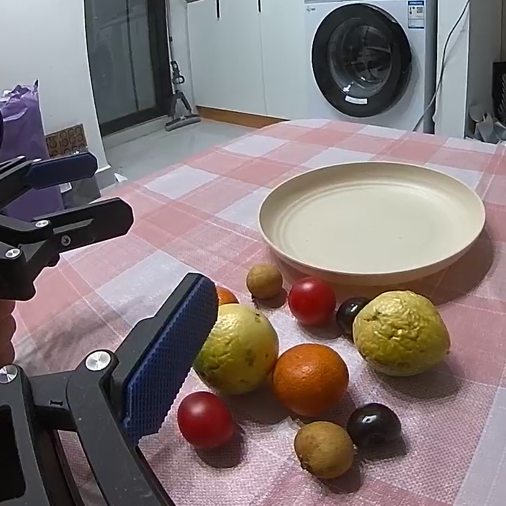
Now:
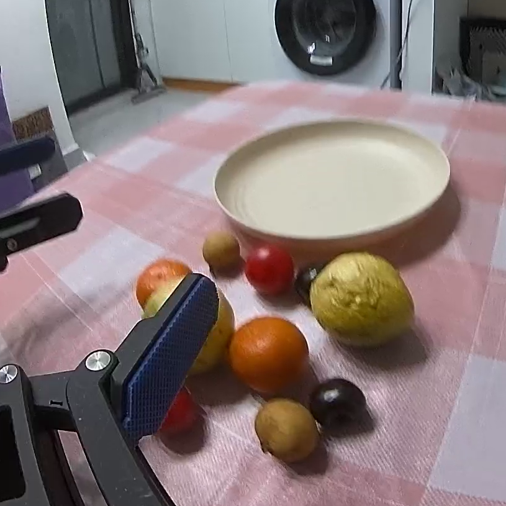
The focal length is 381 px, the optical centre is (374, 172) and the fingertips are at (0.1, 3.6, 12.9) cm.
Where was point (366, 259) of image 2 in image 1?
[408, 295]
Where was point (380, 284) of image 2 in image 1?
[421, 318]
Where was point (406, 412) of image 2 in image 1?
[437, 438]
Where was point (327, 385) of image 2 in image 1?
[364, 410]
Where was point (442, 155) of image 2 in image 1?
[477, 199]
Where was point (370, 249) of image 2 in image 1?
[409, 287]
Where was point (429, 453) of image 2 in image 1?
[457, 476]
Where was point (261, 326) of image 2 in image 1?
[304, 353]
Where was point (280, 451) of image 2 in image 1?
[318, 468]
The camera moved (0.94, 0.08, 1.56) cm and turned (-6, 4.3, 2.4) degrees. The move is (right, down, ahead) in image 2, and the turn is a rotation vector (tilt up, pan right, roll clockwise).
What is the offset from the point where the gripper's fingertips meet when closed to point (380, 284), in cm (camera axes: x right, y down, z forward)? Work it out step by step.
Match in image 1: (421, 318)
Lens distortion: too large to triangulate
Depth by eye ≈ 17.6 cm
Right of the camera = (x - centre x) · depth / focal length = (380 - 374) · 17.6 / 381 = 0.3 cm
Down from the camera = (y - centre y) · depth / focal length = (284 - 172) · 17.6 / 381 = 5.2 cm
Offset = (right, down, depth) - fingertips = (0.3, 5.2, 17.6) - (0.1, 3.6, 12.9) = (0.2, 1.6, 4.7) cm
Would the fingertips close on that exact spot? no
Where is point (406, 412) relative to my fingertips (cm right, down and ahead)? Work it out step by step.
Match in image 1: (437, 438)
Lens distortion: too large to triangulate
Depth by eye ≈ 15.4 cm
Right of the camera ≈ 1.6 cm
Down from the camera ≈ 11.4 cm
Offset = (right, down, depth) - fingertips = (1.6, 11.4, 15.4) - (0.1, 3.6, 12.9) = (1.5, 7.8, 2.5) cm
Would the fingertips close on that exact spot? no
